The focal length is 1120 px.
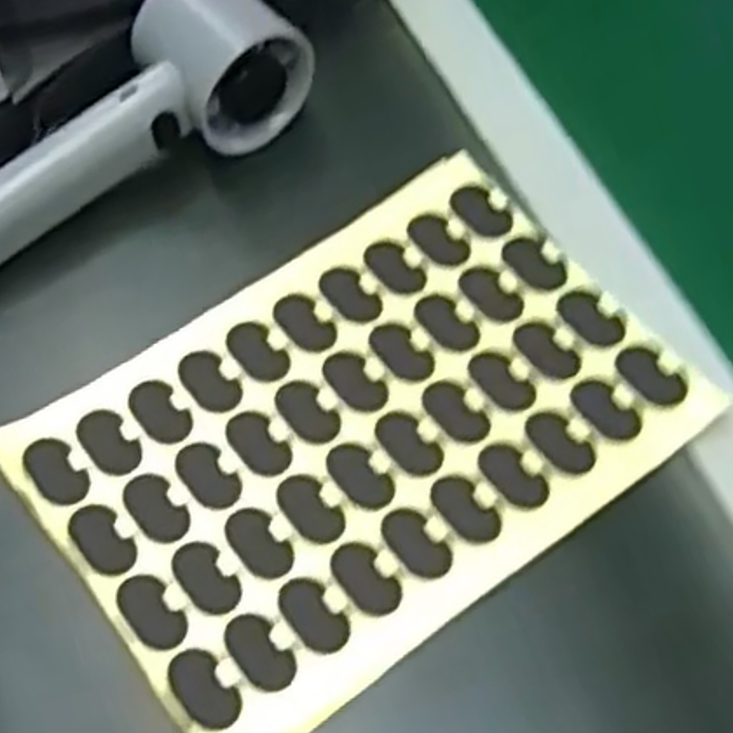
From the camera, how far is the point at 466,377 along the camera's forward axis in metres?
0.42

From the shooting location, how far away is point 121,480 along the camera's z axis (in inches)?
15.76

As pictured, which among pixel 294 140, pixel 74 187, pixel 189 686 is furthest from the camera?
pixel 294 140

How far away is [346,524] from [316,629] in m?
0.04

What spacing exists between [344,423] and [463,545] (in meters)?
0.06

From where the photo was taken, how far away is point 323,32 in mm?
508

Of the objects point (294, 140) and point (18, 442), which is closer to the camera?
point (18, 442)

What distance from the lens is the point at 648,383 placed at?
1.383 ft

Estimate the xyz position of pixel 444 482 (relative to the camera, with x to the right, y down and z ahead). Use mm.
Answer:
(28, 42, 403)

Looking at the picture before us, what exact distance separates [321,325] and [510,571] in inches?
4.73

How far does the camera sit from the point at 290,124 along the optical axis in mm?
492

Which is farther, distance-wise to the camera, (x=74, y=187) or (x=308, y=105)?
(x=308, y=105)

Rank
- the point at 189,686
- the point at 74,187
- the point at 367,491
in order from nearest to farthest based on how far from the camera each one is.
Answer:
the point at 189,686 < the point at 367,491 < the point at 74,187

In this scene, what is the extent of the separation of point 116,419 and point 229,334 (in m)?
0.06

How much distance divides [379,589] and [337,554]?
19mm

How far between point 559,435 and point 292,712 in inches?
5.49

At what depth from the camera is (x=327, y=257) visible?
45.1 cm

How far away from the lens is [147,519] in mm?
394

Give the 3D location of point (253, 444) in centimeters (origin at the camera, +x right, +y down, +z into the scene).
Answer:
(-4.2, 2.9, 41.0)

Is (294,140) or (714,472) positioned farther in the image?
(294,140)

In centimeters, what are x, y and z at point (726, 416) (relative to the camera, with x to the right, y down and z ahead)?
(13.0, 1.8, 41.1)

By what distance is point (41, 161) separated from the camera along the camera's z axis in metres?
0.44

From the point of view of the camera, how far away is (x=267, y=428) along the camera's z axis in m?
0.41
